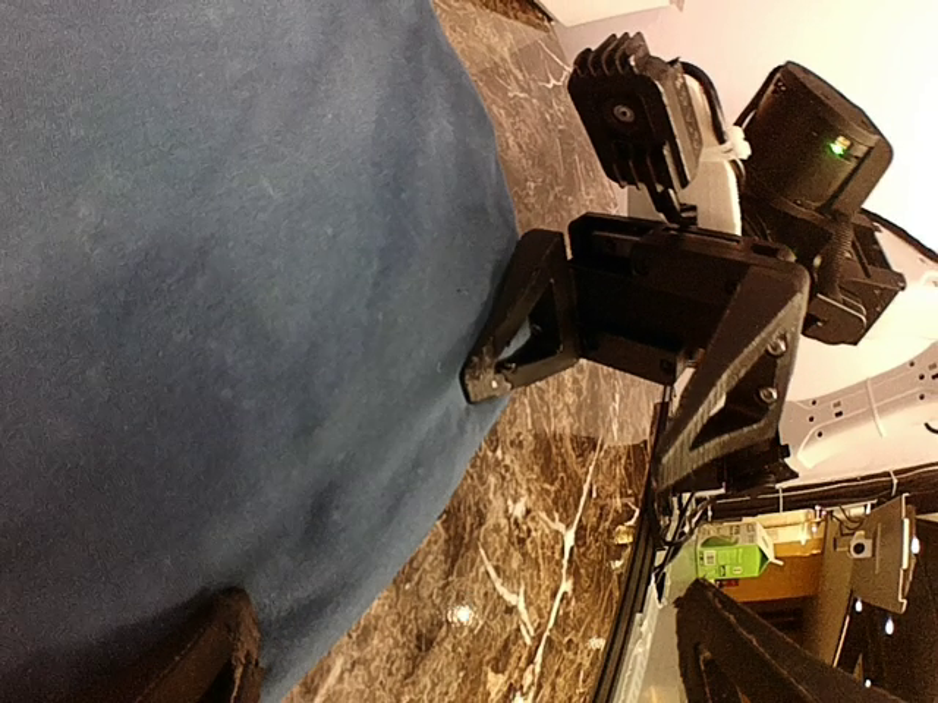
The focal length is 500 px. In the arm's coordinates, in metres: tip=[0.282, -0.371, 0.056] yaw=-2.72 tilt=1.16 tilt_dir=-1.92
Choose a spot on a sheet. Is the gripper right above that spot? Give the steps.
Sheet: pixel (220, 293)
Where the gripper would land: (329, 596)
Gap right in the image ≈ -0.040 m
Gap up in the image ≈ 0.066 m
Image right, in the arm's axes = (cos(yaw), sin(yaw)) = (cos(-2.72), sin(-2.72)) = (-0.912, -0.409)
Image up, in the arm's axes = (-sin(yaw), cos(yaw)) = (0.409, -0.912)
Move = gap right × image right + gap up × image up = -0.040 × (-0.912, -0.409) + 0.066 × (0.409, -0.912) = (0.063, -0.044) m
Target = tip + move = (0.282, -0.371) + (0.063, -0.044) = (0.345, -0.415) m
Distance to move = √(0.063² + (-0.044)²) = 0.077 m
Lined up (within 0.02 m)? 0.077 ≥ 0.02, so no
